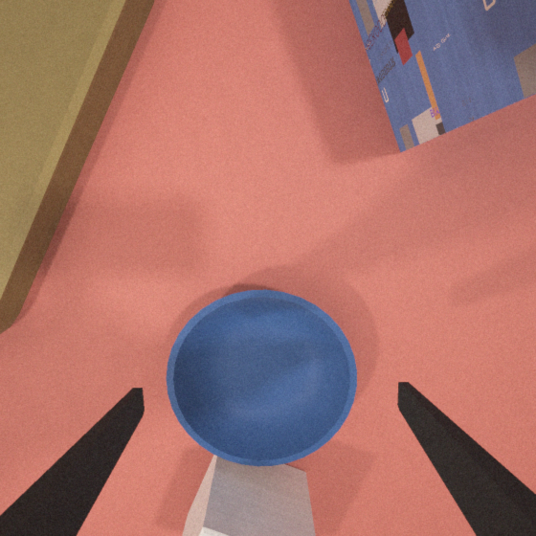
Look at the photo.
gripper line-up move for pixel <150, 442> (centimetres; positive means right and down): [-5.9, +5.5]
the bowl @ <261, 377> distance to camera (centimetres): 14.9
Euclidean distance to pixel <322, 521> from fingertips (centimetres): 11.7
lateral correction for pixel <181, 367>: left
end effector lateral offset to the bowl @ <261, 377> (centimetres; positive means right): -0.4
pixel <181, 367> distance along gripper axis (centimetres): 3.5
